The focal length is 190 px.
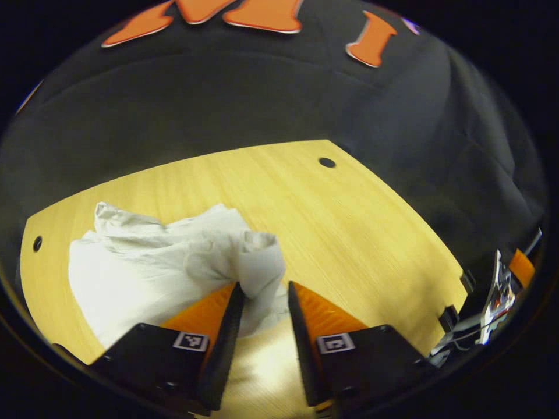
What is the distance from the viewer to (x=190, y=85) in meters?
0.251

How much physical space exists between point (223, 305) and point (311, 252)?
0.876 feet

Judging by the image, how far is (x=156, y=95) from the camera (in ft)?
0.759

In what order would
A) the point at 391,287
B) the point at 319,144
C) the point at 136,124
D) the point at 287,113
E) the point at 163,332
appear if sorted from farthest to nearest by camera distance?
the point at 319,144
the point at 287,113
the point at 391,287
the point at 136,124
the point at 163,332

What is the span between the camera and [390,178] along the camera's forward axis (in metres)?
0.658

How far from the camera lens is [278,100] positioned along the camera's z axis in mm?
395

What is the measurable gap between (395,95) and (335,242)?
52.5cm

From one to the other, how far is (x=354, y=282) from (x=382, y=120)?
56.8 cm

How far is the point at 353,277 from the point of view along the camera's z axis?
32.8cm

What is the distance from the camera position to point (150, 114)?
10.26 inches

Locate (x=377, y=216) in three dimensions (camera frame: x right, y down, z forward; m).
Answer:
(0.271, 0.019, 0.463)

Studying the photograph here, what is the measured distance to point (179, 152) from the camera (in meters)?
0.392

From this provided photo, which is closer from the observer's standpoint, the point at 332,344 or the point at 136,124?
the point at 332,344

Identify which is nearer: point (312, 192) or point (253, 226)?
point (253, 226)

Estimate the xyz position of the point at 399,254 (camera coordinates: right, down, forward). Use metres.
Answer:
(0.300, 0.122, 0.384)

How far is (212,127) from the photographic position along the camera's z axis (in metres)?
0.383

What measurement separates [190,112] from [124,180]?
0.305 m
